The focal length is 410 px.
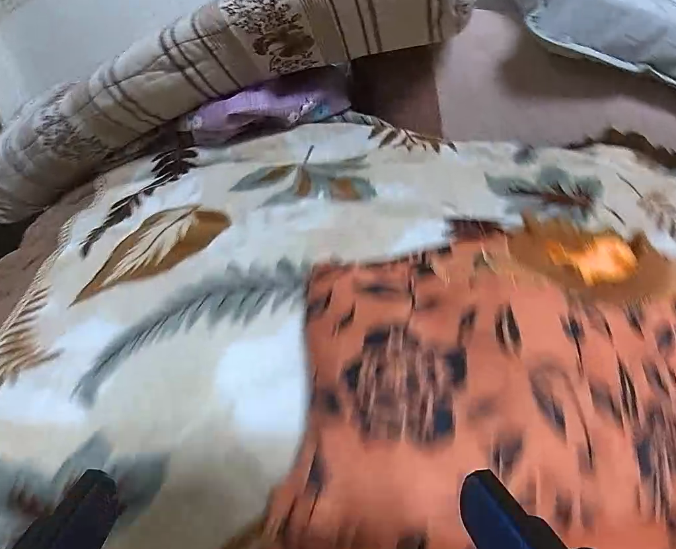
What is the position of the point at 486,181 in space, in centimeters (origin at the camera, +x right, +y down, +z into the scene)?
(16.7, -10.9, 42.9)

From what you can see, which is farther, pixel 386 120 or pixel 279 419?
pixel 386 120

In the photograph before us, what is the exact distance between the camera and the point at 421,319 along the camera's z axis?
245mm

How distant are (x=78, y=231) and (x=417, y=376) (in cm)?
44.0

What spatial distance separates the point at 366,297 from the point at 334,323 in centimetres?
2.9

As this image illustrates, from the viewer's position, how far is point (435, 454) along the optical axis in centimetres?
17.9

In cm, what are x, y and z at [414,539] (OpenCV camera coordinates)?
(3.7, 11.2, 14.7)

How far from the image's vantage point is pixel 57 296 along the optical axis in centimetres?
35.0

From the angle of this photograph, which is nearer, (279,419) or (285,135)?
(279,419)

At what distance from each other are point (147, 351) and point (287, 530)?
17.7 centimetres

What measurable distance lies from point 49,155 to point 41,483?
43.3 centimetres

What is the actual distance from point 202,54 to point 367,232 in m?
0.265

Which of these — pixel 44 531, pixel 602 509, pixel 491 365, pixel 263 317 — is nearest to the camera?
pixel 44 531

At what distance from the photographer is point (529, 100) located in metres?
0.490

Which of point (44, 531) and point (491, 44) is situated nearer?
point (44, 531)

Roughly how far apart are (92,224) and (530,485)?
51.6cm

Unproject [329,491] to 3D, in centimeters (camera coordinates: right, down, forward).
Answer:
(-0.2, 9.8, 16.5)

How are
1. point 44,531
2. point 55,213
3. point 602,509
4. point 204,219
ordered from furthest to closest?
point 55,213 → point 204,219 → point 602,509 → point 44,531

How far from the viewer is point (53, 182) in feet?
1.564

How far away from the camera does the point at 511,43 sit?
1.549 feet

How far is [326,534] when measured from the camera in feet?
0.496

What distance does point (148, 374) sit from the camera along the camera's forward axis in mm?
251

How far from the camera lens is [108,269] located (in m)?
0.366
